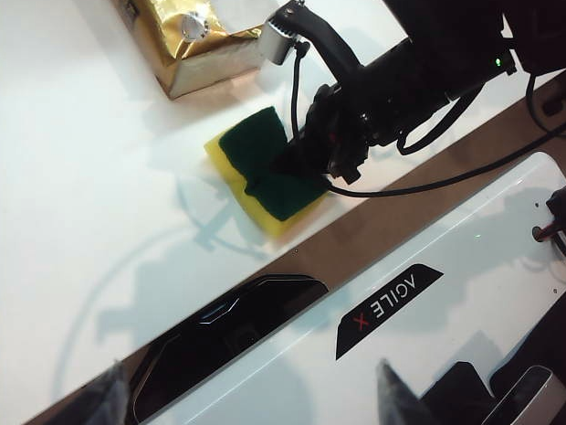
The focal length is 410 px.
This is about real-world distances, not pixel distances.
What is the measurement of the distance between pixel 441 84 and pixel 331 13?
0.22m

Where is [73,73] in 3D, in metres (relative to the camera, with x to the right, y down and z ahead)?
(-0.168, -0.112, 0.339)

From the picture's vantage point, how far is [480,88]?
0.956 ft

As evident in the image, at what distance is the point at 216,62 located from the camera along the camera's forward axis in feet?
1.14

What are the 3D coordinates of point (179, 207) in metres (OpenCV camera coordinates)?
(-0.086, -0.005, 0.346)

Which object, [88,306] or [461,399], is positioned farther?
[461,399]

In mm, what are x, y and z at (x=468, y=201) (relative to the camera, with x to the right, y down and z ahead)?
(214, -13, 474)

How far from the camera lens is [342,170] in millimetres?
320

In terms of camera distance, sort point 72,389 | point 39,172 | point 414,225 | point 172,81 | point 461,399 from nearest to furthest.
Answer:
1. point 72,389
2. point 39,172
3. point 172,81
4. point 461,399
5. point 414,225

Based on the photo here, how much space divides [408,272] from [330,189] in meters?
0.13

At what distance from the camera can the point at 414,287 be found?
1.359ft

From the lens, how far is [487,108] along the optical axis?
20.04 inches

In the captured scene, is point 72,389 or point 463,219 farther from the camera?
point 463,219

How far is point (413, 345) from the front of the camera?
1.306 feet

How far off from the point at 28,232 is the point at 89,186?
0.05 m

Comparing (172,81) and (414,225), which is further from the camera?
(414,225)

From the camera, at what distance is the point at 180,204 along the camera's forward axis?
0.35 meters

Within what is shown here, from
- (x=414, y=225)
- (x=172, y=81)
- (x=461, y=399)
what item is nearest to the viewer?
(x=172, y=81)

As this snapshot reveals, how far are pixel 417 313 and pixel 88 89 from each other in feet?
1.18

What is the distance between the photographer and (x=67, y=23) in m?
0.34

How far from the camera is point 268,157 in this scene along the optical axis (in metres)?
0.36

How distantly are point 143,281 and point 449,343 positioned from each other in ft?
0.98

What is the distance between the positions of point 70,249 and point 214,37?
193 millimetres
